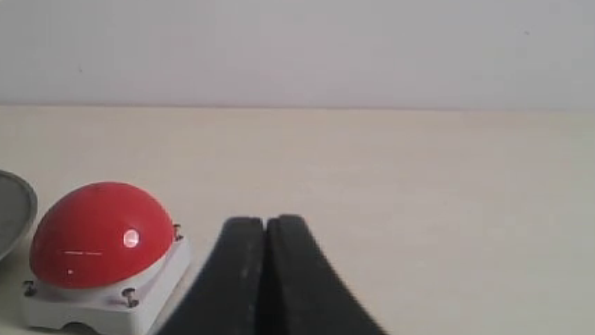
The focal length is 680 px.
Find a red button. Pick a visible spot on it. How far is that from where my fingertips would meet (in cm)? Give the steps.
Where the fingertips would meet: pixel (266, 268), depth ~ 12.0 cm
Red button: pixel (102, 239), depth ~ 42.0 cm
Ahead = object depth - fingertip depth = 42.0 - 12.0 = 30.0 cm
Right of the fingertips ~ -9.6 cm
Down from the fingertips ~ 6.6 cm
Straight-line distance = sqrt(ahead**2 + right**2 + down**2) = sqrt(30.0**2 + (-9.6)**2 + 6.6**2) = 32.2 cm
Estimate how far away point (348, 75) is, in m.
0.703
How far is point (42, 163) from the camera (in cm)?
64.7
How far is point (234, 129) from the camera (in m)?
0.685
